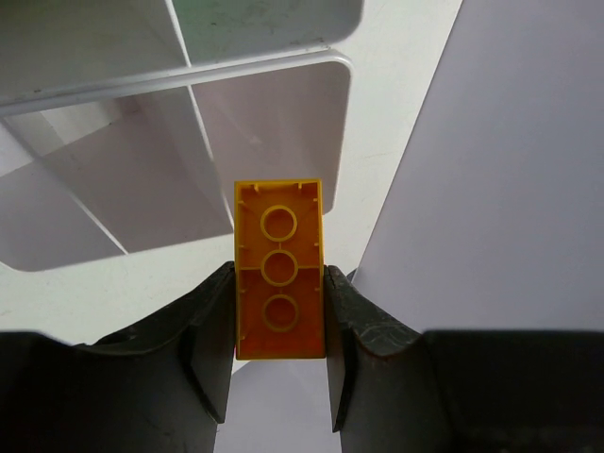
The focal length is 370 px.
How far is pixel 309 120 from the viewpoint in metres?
0.157

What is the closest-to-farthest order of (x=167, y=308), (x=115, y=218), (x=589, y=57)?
(x=167, y=308), (x=115, y=218), (x=589, y=57)

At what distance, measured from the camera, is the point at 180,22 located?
0.117 metres

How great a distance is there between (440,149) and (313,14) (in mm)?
437

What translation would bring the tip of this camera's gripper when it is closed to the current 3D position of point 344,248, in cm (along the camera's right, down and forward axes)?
(10.2, 2.0, 57.3)

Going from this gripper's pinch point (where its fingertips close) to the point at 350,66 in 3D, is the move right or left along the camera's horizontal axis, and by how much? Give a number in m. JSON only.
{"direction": "right", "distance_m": 0.023}

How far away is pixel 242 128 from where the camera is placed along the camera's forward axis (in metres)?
0.217

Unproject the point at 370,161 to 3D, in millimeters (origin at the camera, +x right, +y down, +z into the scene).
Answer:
(104, -94, 509)

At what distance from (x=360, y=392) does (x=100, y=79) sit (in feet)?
0.345

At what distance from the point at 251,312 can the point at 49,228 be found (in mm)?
118

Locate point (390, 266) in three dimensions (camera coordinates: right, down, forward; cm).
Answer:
(20.0, 7.7, 77.9)

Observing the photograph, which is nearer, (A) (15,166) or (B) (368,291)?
(A) (15,166)

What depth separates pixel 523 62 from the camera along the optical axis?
1.177ft

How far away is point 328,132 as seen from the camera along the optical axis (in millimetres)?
151

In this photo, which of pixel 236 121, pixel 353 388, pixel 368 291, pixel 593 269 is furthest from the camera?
pixel 368 291

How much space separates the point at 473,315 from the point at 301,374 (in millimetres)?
473

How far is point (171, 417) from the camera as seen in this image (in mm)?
68

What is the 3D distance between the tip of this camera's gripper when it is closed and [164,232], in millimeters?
74

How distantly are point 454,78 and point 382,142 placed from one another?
0.110 meters

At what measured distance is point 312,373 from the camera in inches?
37.05

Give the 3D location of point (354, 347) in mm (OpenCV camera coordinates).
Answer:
(11, 23, 71)

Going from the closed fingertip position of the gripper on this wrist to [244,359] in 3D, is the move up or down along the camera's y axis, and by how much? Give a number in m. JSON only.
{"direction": "down", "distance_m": 0.029}

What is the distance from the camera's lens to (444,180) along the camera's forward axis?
52.7 cm

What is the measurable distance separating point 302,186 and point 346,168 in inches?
13.93

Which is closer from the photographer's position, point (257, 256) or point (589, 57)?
point (257, 256)

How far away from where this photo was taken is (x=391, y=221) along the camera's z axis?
689 mm

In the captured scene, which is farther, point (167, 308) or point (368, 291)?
point (368, 291)
